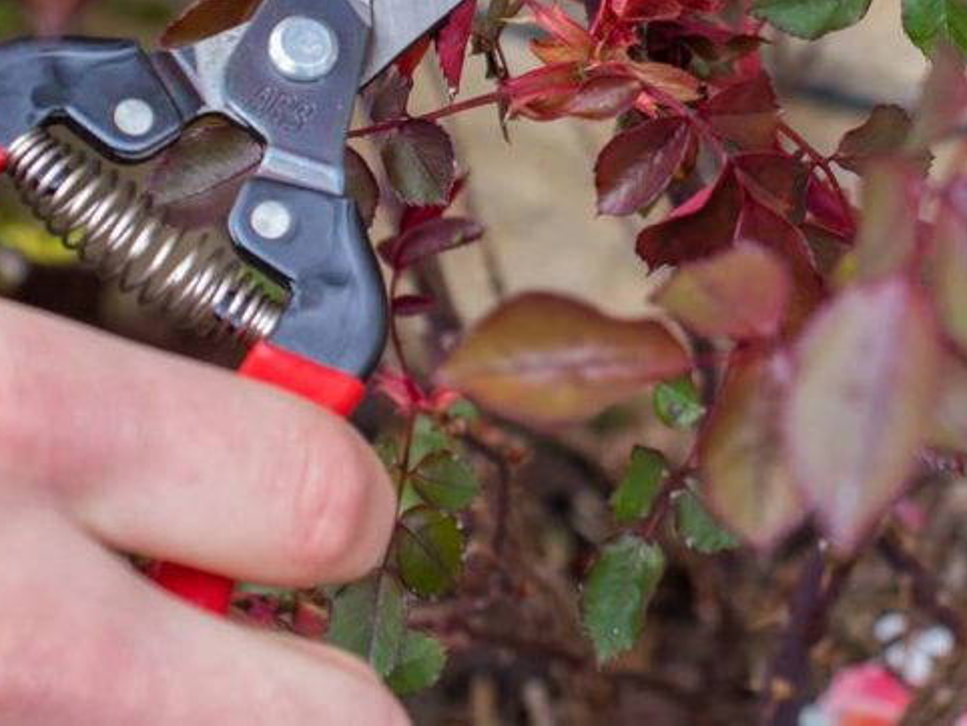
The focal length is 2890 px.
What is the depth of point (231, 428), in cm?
42.5
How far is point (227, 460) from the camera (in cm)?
42.5
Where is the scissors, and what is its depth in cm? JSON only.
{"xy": [239, 79], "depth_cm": 46.9}
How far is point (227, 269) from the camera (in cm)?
46.9
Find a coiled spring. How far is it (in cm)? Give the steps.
Position in the image: (139, 239)
Endpoints: (9, 149), (269, 331)
Span in pixels = √((269 − 9)² + (331 − 149)²) = 317 px
Real span ≈ 5.1 cm
Distance from the camera = focal length × real span ÷ span in pixels = 2890 × 5.1 ÷ 317 = 46.5 cm
